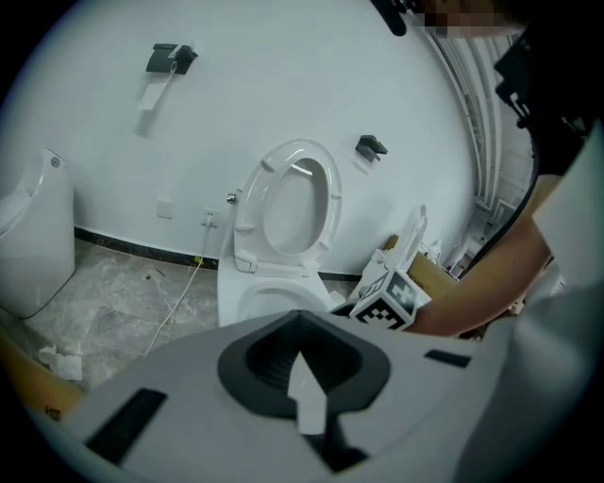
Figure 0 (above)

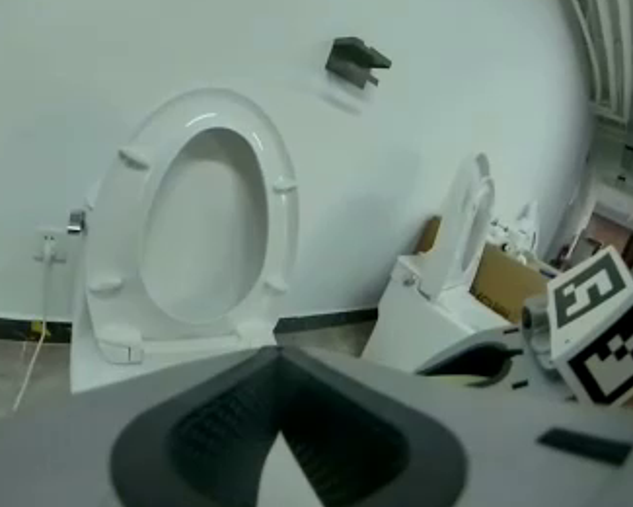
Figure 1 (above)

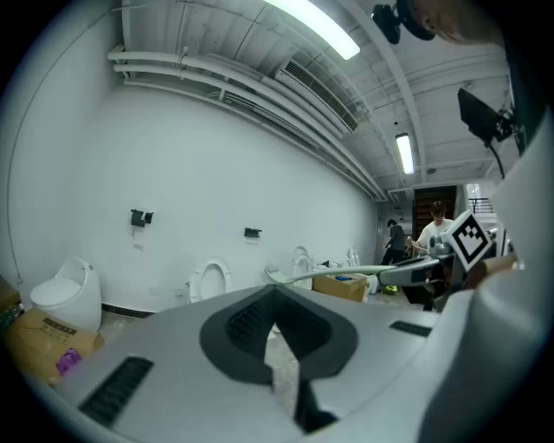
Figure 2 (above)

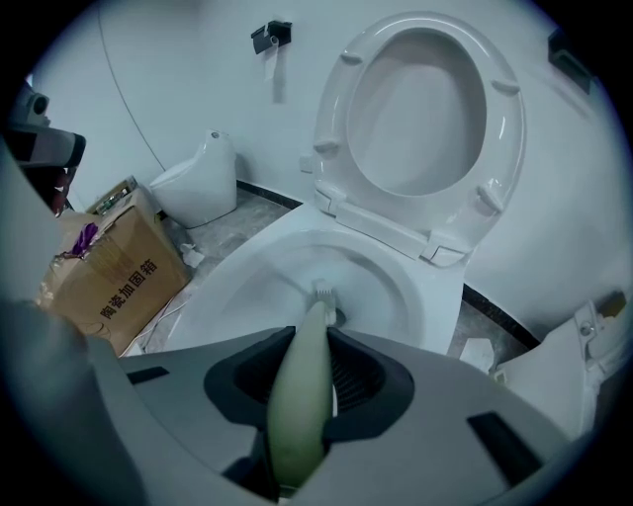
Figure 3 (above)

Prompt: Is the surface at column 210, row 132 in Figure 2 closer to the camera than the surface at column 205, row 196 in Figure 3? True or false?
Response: False

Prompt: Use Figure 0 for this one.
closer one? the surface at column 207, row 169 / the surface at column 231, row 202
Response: surface at column 231, row 202

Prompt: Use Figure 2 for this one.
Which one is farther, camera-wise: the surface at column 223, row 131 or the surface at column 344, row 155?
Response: surface at column 344, row 155

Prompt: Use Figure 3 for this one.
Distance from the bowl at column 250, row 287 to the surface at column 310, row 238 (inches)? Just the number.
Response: 5.8

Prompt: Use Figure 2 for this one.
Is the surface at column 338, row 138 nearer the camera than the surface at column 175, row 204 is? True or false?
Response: False

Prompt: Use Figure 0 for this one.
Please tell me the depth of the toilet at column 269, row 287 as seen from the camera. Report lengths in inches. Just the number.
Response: 18.2

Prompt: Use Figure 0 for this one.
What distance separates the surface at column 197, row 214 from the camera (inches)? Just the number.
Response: 25.6

